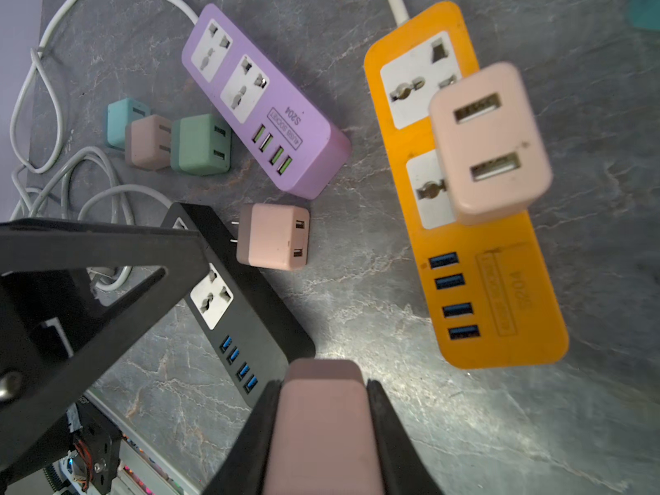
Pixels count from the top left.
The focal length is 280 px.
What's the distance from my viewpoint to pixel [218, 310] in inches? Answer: 8
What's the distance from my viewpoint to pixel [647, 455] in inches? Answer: 5
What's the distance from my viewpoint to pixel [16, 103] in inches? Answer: 18
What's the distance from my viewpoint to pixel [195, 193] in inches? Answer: 10
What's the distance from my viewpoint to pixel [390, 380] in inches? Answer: 7
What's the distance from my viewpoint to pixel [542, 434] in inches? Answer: 6
